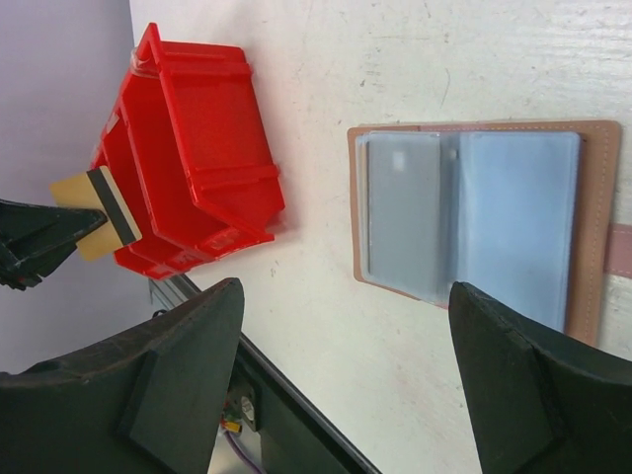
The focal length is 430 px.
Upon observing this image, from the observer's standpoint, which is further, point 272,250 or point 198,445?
point 272,250

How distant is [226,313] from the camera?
0.13m

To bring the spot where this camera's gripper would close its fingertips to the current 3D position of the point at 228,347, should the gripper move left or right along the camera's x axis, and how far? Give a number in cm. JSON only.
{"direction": "left", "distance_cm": 3.7}

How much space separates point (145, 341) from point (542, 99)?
0.18 metres

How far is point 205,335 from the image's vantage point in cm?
11.4

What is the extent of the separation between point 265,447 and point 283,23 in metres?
0.46

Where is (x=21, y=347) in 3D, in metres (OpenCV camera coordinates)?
(-0.456, 0.171, 0.702)

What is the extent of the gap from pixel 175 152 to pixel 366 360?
0.917 ft

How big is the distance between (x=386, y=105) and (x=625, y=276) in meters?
0.16

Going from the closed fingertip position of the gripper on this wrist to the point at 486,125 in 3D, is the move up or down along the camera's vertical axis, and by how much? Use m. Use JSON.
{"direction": "up", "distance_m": 0.073}

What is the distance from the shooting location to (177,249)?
51.9 cm

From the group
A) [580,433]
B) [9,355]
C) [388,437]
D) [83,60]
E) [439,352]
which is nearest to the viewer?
[580,433]

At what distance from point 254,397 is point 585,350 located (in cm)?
46.8

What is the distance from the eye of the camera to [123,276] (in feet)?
2.50

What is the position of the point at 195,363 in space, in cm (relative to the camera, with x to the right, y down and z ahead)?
(-2.9, 3.1, 10.6)

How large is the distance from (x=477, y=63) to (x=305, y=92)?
0.15 metres

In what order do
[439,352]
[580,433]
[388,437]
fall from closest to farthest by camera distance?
[580,433] < [439,352] < [388,437]

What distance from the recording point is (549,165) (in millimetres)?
175

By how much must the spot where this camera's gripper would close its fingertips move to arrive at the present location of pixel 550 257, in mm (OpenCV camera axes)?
(95, -9, 34)

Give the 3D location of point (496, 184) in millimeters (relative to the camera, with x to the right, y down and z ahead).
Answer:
(88, -26, 201)

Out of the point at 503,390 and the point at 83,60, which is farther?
the point at 83,60

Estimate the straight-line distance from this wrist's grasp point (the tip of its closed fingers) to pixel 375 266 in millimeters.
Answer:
134

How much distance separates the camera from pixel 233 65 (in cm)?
36.2

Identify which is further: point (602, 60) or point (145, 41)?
point (145, 41)

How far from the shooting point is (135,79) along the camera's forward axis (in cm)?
39.3

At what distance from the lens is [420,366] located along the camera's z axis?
0.28 metres

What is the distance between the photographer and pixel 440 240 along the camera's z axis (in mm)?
233
